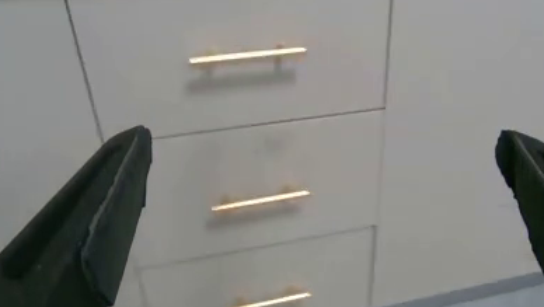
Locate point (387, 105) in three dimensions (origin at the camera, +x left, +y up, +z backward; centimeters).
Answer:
(-17.1, 7.0, -67.2)

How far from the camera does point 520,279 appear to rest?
1029 millimetres

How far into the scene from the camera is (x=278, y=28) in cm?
58.4

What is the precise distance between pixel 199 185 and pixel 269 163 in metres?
0.11

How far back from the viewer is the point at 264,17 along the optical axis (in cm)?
57.4

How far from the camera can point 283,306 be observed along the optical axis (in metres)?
0.82

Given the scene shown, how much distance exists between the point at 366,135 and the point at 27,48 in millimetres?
458

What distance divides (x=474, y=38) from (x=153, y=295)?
0.64 m

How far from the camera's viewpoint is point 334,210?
74.5cm

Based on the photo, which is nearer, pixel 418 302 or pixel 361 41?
pixel 361 41

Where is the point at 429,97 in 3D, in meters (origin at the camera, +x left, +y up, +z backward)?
(-0.237, 0.085, -0.681)

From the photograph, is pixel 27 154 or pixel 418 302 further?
pixel 418 302

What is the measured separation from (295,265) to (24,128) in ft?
1.50

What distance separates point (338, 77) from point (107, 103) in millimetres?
306

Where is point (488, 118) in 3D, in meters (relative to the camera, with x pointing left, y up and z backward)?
(-0.350, 0.057, -0.725)

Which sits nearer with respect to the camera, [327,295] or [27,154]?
[27,154]

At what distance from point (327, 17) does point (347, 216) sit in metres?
0.33

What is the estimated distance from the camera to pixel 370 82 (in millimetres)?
648

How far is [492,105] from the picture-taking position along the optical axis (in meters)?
0.71

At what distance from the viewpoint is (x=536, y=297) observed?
1025 mm

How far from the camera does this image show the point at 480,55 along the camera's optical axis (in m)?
0.67
